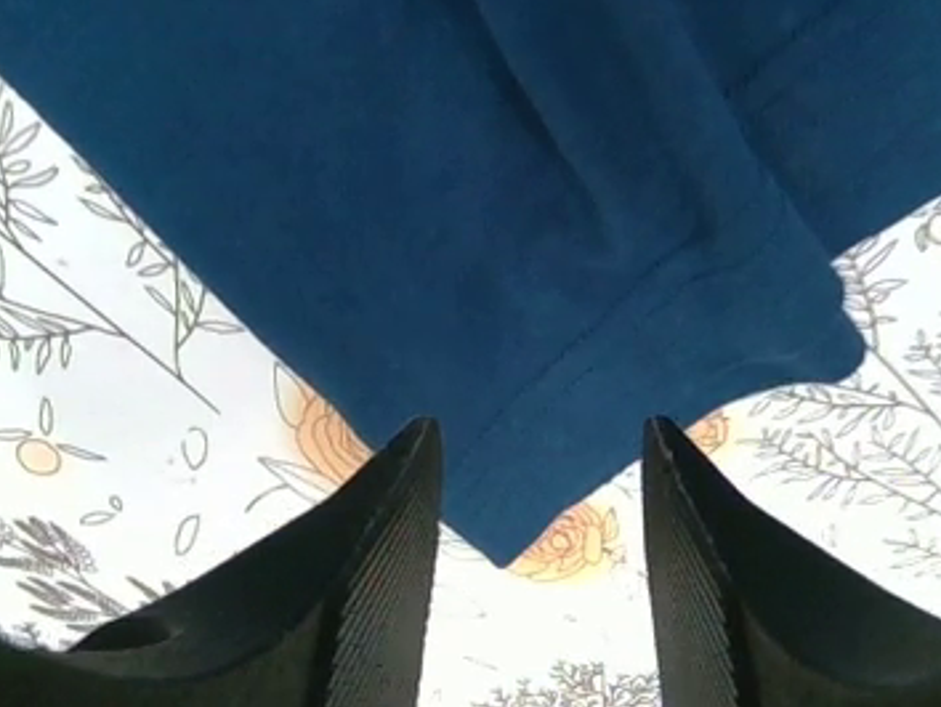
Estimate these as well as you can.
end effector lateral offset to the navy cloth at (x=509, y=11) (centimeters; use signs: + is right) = -0.5
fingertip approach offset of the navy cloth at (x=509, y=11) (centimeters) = 6.4
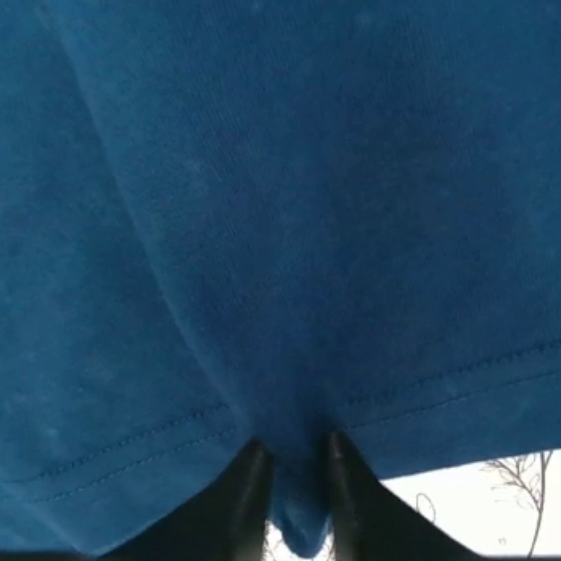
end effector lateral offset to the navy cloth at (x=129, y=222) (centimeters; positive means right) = -3.3
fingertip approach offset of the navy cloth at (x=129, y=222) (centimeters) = 1.9
